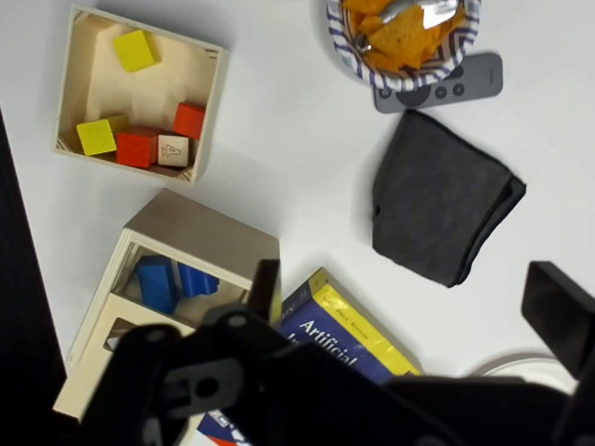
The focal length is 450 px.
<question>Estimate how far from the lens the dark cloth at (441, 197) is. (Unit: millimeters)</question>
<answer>508 mm</answer>
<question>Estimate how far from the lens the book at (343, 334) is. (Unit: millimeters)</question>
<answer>524 mm</answer>
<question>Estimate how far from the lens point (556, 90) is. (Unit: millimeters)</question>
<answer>495 mm</answer>
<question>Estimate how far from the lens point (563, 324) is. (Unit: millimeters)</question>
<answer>131 mm</answer>
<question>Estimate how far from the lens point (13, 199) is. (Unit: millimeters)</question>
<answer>1335 mm</answer>
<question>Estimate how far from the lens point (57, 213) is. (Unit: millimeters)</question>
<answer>512 mm</answer>
